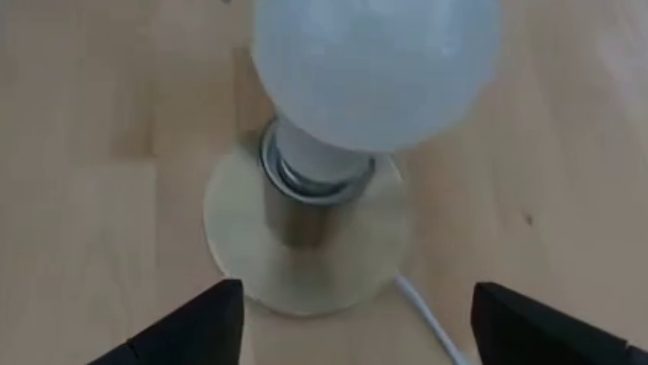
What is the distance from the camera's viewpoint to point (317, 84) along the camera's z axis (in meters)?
0.112

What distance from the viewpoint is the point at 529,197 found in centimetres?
26.6

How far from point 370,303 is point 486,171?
96 mm

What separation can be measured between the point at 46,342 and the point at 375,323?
0.497 ft

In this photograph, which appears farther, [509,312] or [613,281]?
[613,281]

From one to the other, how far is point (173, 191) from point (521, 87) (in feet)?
0.666

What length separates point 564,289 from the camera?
0.249 metres

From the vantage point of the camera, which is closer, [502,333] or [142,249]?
[502,333]

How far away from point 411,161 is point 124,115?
154 mm

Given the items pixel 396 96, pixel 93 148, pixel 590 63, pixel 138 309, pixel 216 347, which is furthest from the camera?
pixel 590 63

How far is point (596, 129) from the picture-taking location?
286 mm

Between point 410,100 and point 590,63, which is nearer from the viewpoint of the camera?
point 410,100

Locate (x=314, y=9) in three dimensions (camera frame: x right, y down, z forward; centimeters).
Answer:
(-0.2, -3.7, 11.0)

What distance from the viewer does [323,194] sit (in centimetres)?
17.6

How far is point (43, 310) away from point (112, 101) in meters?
0.112

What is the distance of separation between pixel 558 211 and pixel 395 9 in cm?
19.9

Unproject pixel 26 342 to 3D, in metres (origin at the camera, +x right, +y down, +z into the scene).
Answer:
(-0.135, 0.073, 0.215)

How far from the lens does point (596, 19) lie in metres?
0.315

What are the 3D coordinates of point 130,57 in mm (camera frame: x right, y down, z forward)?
(-107, -69, 274)

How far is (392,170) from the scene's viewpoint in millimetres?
264

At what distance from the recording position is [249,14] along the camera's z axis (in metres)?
0.292

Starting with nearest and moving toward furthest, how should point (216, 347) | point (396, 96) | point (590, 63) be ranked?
point (216, 347)
point (396, 96)
point (590, 63)

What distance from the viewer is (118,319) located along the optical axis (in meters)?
0.222
